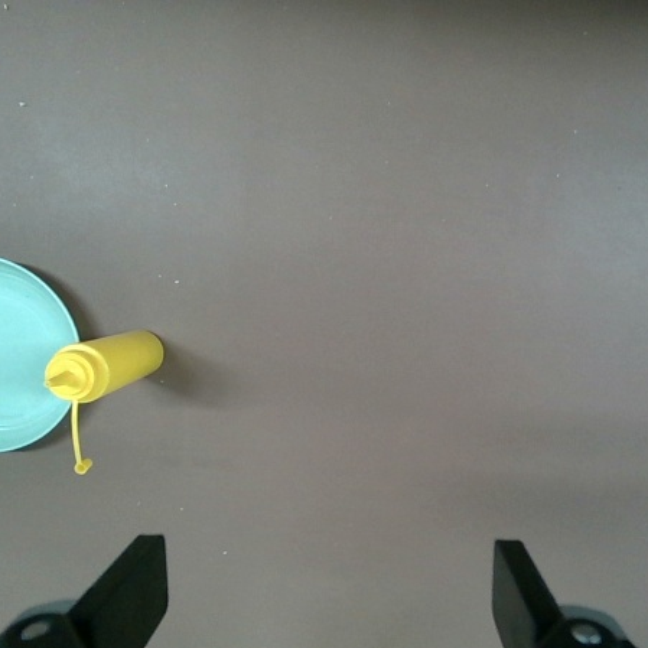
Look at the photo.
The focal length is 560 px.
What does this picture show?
A yellow squeeze bottle with a dangling cap sits by a light blue plate at the left edge of a plain grey surface, with two black gripper fingers at the bottom.
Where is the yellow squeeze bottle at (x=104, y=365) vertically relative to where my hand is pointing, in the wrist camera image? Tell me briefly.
Target offset 1.4 cm up.
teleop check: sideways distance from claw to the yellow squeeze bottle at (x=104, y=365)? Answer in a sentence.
It's 19.9 cm to the left.
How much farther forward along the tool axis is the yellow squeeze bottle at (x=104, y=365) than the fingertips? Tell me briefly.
Around 28.3 cm to go.
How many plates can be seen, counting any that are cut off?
One
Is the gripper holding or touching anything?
No, the gripper is open and isn't holding or touching any object.
